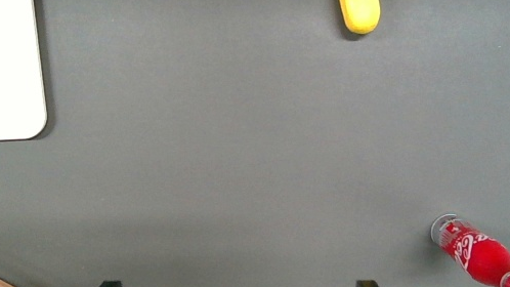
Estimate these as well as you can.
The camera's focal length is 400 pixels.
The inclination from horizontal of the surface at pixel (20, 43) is 0 deg.
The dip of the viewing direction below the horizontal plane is 84 deg.
